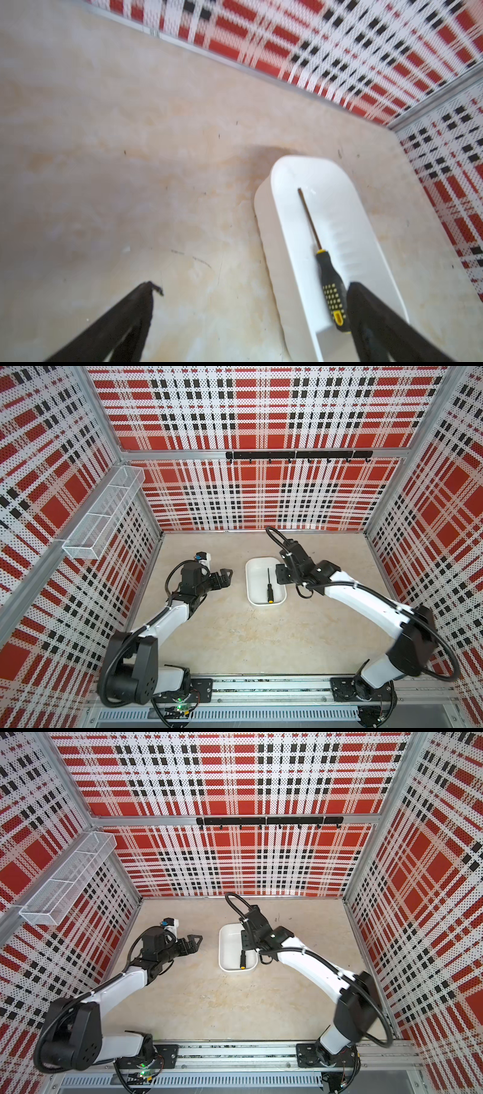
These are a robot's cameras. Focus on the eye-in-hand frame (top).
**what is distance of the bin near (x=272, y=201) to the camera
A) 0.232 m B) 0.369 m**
A)

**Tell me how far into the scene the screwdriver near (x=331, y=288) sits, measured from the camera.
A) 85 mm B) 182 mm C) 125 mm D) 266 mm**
D)

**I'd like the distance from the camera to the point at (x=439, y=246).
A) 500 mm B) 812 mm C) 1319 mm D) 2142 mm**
A)

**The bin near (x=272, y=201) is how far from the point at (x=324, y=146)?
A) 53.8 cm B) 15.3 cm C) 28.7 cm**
C)

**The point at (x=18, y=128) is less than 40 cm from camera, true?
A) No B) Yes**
B)

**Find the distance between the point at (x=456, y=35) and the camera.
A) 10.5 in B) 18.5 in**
B)

